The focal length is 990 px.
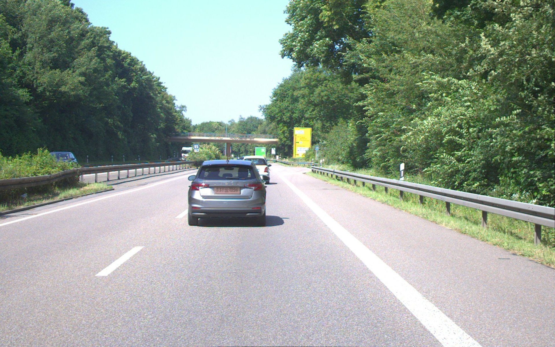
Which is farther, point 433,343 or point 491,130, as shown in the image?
point 491,130

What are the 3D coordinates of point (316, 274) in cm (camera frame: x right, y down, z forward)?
(52, 134, 1280)

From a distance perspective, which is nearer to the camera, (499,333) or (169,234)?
(499,333)

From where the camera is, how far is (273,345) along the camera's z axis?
801cm

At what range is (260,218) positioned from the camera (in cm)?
2018

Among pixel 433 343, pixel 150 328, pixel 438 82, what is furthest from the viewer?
pixel 438 82

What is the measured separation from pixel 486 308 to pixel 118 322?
3.69 m

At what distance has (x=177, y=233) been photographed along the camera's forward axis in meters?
19.0

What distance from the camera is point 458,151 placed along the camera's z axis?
2829 cm

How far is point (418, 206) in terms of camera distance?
27578 millimetres

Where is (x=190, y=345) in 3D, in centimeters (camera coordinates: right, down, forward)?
(-70, 142, 808)

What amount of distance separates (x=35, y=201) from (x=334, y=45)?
83.5 ft

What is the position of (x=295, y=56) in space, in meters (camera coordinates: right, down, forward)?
(1.11, -6.35, 55.75)

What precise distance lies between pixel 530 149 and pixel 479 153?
3.14 meters

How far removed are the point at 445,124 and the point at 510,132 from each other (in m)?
4.12

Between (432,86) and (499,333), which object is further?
(432,86)

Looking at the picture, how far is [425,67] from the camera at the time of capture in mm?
35777

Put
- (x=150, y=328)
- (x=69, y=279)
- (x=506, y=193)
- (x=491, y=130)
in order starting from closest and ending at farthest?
(x=150, y=328) < (x=69, y=279) < (x=506, y=193) < (x=491, y=130)

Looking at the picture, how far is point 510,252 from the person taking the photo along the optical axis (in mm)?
15782

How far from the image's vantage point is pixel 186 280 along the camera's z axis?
12.1 metres

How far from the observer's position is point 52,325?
892 cm

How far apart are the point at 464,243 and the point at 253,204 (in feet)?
15.4

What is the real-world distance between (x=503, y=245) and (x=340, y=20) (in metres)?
34.8
